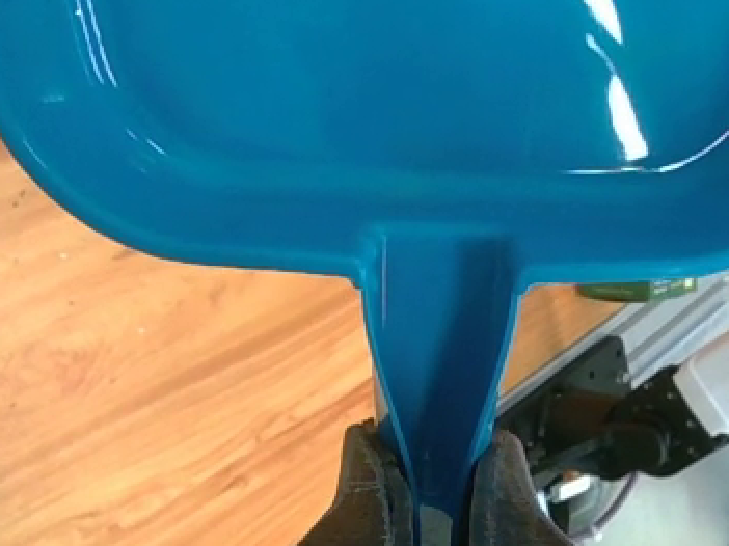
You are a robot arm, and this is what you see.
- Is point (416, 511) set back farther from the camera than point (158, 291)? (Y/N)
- N
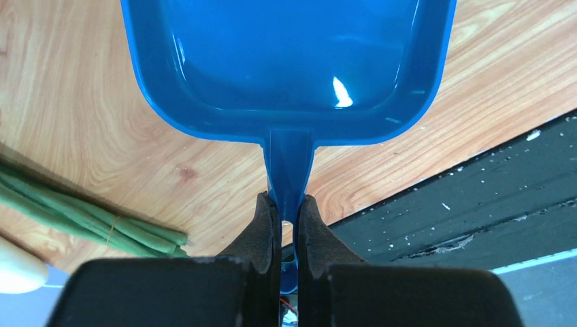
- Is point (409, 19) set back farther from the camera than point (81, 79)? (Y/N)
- N
